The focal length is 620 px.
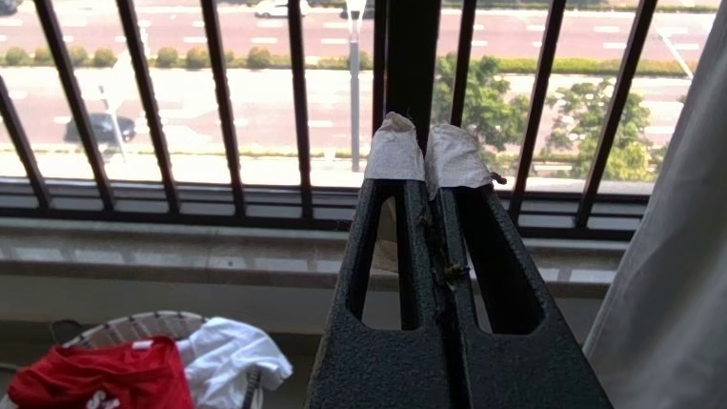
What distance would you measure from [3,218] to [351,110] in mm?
728

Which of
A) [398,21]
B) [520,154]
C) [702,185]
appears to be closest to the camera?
[702,185]

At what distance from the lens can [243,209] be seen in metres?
1.177

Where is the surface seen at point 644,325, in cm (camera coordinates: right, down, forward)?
(32.2, 13.8, 71.8)

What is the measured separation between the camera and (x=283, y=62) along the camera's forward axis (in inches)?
39.51

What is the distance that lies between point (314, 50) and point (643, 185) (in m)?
0.663

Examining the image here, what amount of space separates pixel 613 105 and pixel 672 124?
139mm

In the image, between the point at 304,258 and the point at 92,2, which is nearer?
the point at 92,2

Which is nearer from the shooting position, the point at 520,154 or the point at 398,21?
the point at 398,21

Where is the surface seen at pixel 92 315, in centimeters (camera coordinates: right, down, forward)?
(-55.2, 22.4, 128.5)

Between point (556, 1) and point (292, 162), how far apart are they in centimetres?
55.0

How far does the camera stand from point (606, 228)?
1154 millimetres

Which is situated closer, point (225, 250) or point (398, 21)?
point (398, 21)

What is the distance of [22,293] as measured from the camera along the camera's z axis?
1.247m

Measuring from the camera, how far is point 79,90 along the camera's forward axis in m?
1.036

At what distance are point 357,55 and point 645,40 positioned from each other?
1.466ft

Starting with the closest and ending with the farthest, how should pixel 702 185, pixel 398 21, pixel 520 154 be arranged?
pixel 702 185, pixel 398 21, pixel 520 154

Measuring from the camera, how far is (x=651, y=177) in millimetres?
1140

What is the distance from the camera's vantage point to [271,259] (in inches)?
46.35

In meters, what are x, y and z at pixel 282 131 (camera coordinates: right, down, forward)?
(-0.146, -0.133, 1.114)

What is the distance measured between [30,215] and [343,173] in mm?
612

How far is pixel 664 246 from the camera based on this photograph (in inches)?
25.56

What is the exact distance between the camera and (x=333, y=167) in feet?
3.870
